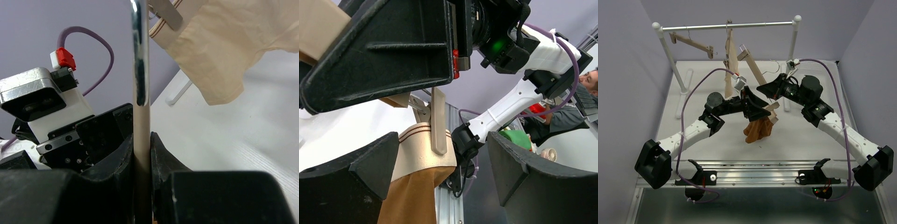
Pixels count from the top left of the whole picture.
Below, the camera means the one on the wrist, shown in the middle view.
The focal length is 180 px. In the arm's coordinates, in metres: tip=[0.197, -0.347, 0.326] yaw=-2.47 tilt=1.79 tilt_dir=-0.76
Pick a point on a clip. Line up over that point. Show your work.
Clip: at (438, 122)
Where the gripper would land: (442, 134)
Gap right in the picture ≈ -0.008 m
Gap up in the picture ≈ 0.003 m
Picture right, in the arm's axes = (cos(yaw), sin(yaw)) = (cos(-2.47), sin(-2.47)) = (-0.783, -0.622)
Picture up, in the arm's axes = (-sin(yaw), cos(yaw)) = (0.622, -0.783)
Move = gap right × picture right + gap up × picture up = -0.008 × (-0.783, -0.622) + 0.003 × (0.622, -0.783) = (0.008, 0.003) m
Target = tip + move = (0.197, -0.347) + (0.008, 0.003) = (0.205, -0.344) m
Length of the move = √(0.008² + 0.003²) = 0.009 m
Lined up before moving (within 0.02 m)? 0.009 < 0.02, so yes
